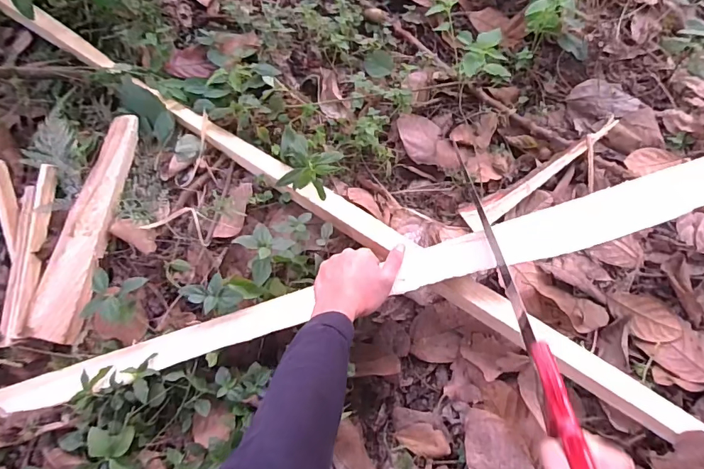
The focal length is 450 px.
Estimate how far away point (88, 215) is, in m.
0.669
